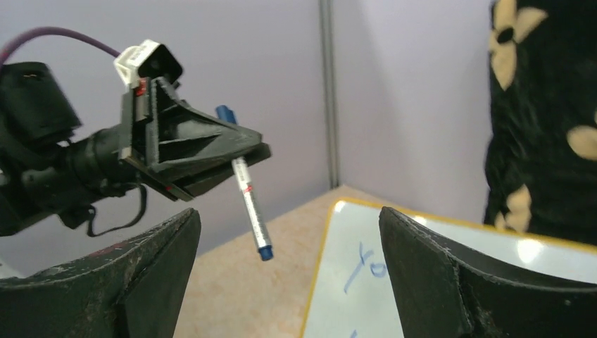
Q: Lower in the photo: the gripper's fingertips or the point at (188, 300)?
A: the point at (188, 300)
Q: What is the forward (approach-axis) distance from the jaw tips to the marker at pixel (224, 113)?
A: around 13 cm
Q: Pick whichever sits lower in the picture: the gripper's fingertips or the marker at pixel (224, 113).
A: the gripper's fingertips
